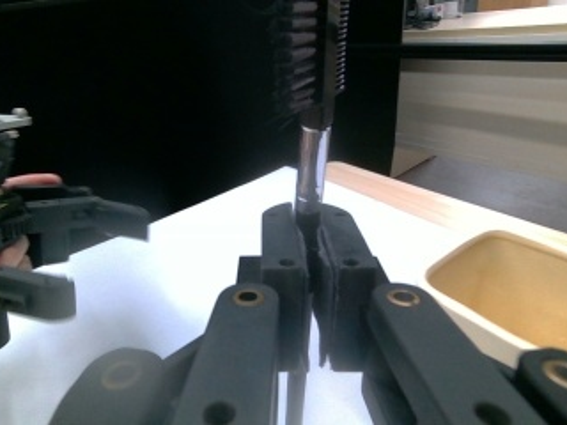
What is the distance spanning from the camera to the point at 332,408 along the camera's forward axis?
0.262 metres

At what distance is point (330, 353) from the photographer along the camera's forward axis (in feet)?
0.275

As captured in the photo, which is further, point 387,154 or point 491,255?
point 387,154

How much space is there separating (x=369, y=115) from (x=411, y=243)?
937 mm

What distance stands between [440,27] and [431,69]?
152mm

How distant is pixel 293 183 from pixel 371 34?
0.858m

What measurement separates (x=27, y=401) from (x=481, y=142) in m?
1.563

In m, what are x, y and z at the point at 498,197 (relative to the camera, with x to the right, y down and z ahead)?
(0.911, -0.064, 1.655)

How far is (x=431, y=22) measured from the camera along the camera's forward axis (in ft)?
5.379

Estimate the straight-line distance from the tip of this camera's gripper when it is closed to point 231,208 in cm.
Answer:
43.6

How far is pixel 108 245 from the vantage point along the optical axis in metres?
0.493

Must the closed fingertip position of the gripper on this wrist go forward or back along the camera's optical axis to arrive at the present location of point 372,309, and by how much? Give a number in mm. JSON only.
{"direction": "back", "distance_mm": 41}

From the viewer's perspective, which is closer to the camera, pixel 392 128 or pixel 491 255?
pixel 491 255

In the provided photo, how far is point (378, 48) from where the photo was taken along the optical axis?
1182 millimetres

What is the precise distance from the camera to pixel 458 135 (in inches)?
60.42

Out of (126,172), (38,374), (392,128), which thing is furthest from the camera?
(392,128)

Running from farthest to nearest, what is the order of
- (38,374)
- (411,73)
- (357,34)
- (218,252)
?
(411,73), (357,34), (218,252), (38,374)

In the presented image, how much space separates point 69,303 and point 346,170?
0.521m

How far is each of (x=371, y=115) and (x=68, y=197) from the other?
1130 mm

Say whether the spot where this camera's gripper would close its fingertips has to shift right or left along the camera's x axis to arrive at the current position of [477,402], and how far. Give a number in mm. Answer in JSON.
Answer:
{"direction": "right", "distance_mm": 19}

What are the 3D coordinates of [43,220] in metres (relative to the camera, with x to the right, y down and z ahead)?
(-0.162, 0.005, 0.253)

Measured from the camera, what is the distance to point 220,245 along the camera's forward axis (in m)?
0.459

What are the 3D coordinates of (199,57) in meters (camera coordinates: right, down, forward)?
(-0.226, -0.416, 1.021)

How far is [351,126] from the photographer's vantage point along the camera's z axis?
125.0cm

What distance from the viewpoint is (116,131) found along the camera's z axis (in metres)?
0.968

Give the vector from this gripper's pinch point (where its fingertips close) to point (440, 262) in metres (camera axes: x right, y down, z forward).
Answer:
(0.081, 0.021, 0.101)
